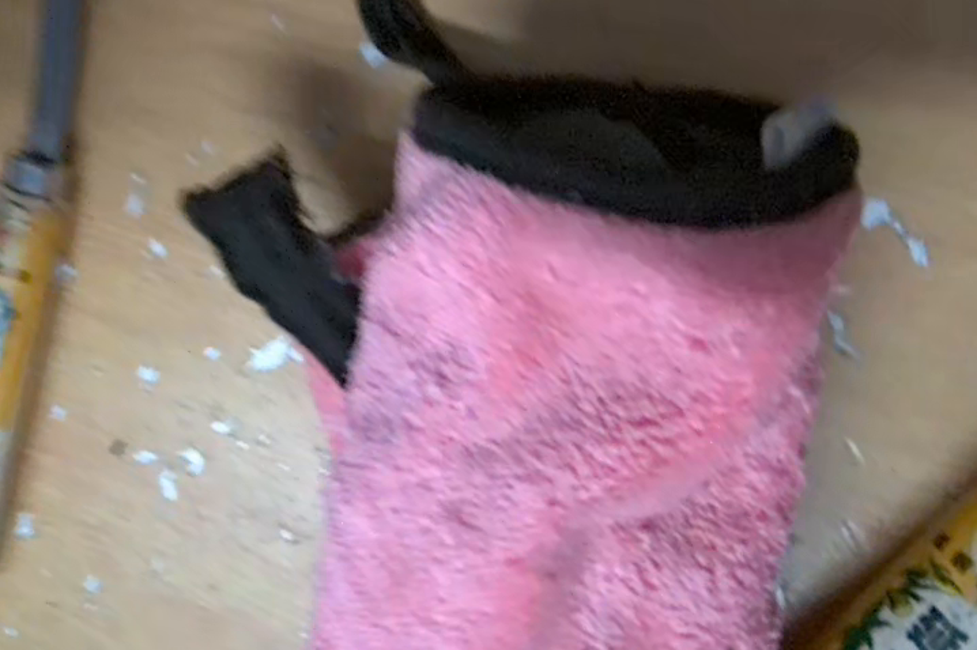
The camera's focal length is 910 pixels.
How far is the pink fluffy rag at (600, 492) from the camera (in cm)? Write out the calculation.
Actual span ~ 8.9 cm
Edge pixels: (334, 459), (793, 516)
Span in the image = sqrt((793 - 334)**2 + (516 - 459)**2) = 463 px
Distance from the camera = focal length * actual span / span in the image = 910 * 8.9 / 463 = 17.5 cm
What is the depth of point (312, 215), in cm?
24.2
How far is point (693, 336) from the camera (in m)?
0.156
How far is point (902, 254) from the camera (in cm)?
19.2
